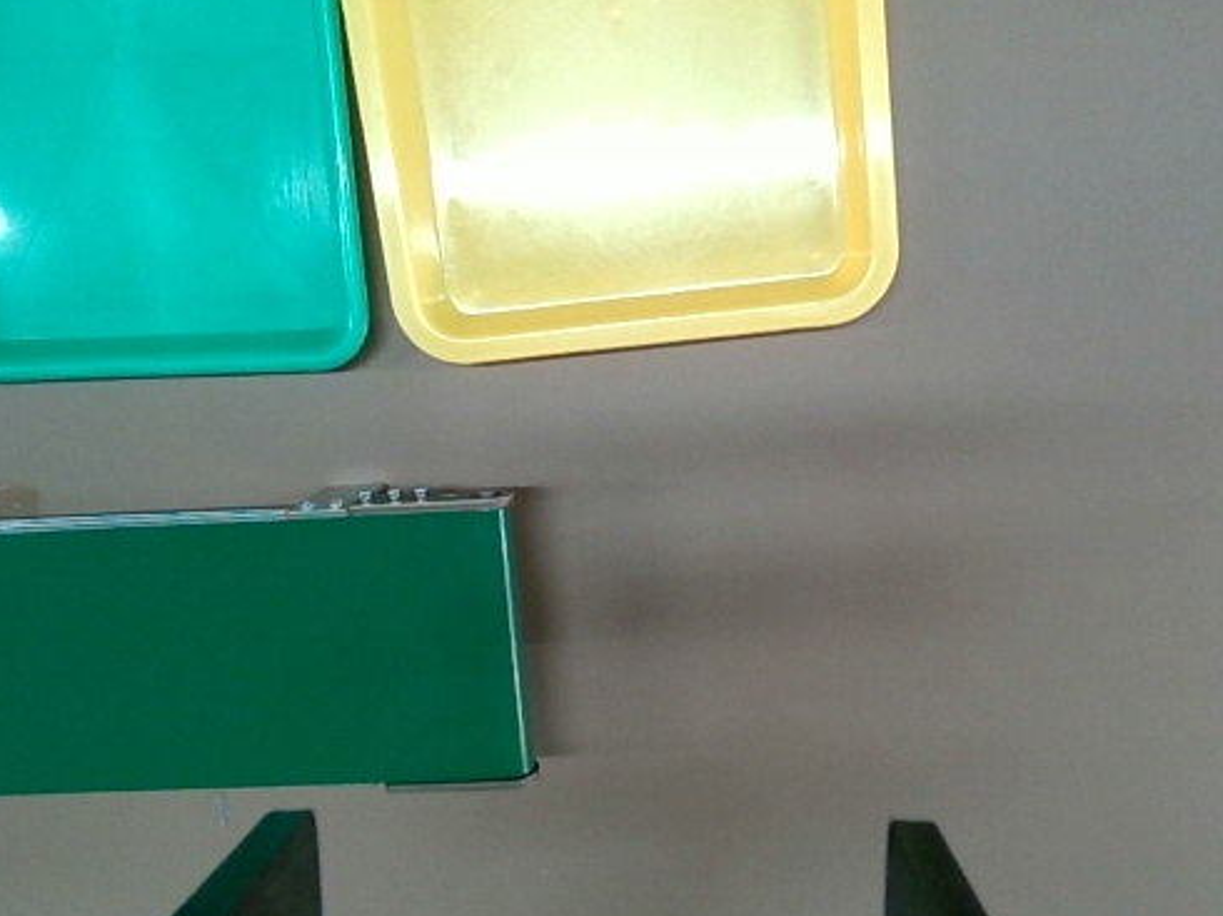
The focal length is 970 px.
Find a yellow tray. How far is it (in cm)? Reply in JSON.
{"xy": [620, 113], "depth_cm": 50.8}
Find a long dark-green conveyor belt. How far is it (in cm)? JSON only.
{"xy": [198, 650], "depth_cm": 50.5}
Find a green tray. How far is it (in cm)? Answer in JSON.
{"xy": [123, 113], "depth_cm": 51.5}
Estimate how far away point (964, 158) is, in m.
0.51
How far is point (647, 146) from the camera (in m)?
0.51
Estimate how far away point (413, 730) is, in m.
0.51
